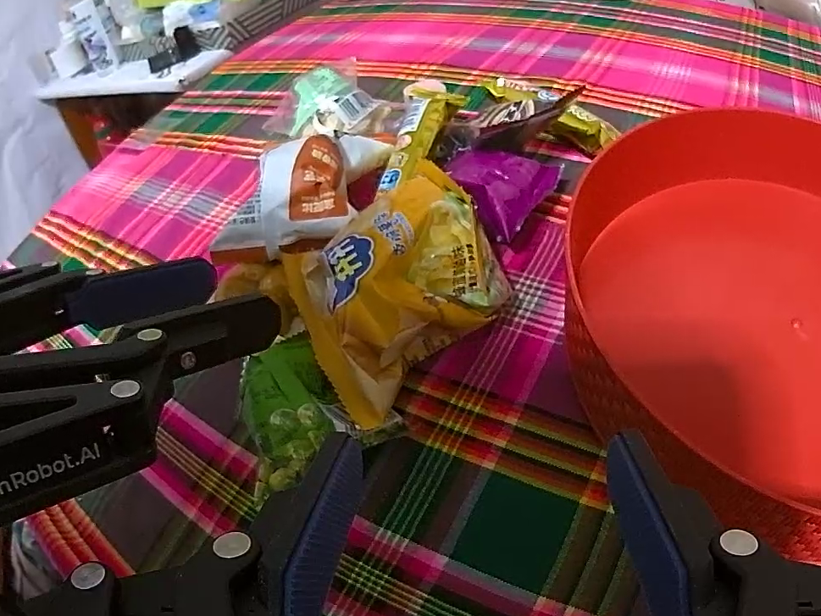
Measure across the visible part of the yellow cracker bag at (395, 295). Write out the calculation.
Actual size ~ 8.1 cm
Endpoints: (315, 351), (483, 235)
Size in pixels = sqrt((483 - 315)**2 + (351 - 235)**2) = 204 px
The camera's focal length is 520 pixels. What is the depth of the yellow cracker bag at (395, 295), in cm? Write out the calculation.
Distance = focal length * actual size / size in pixels = 520 * 8.1 / 204 = 20.6 cm
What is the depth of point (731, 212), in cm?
25.1
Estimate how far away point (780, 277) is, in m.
0.220
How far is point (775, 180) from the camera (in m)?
0.258
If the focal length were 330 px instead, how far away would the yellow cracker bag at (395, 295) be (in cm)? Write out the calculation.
Distance = focal length * actual size / size in pixels = 330 * 8.1 / 204 = 13.1 cm
